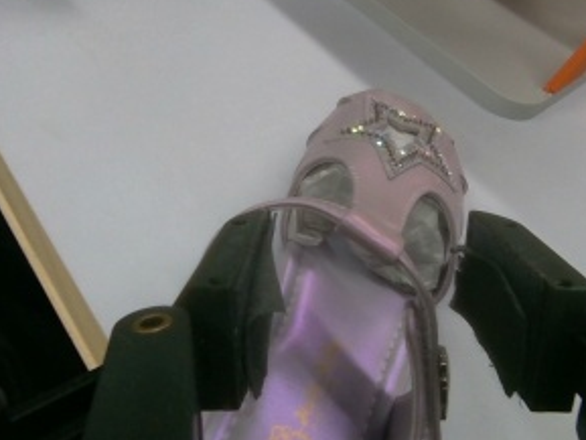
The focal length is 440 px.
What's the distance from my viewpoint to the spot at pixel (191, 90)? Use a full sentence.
Relative to the camera, the spot at pixel (191, 90) sits at a depth of 8.9 inches.
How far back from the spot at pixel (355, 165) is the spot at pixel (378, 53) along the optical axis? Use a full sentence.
The front-to-back separation from the spot at pixel (355, 165) back to the spot at pixel (378, 53) is 5.4 inches.
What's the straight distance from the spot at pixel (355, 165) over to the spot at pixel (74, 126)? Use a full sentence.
The estimated distance from the spot at pixel (74, 126) to the spot at pixel (355, 165) is 5.6 inches.
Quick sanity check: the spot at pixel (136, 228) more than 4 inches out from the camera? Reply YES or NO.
YES.
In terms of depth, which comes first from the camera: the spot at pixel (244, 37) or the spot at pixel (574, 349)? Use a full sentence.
In this photo, of the spot at pixel (244, 37) and the spot at pixel (574, 349), the one closer to the camera is the spot at pixel (574, 349).
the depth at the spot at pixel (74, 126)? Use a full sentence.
Looking through the camera, the spot at pixel (74, 126) is about 8.0 inches away.
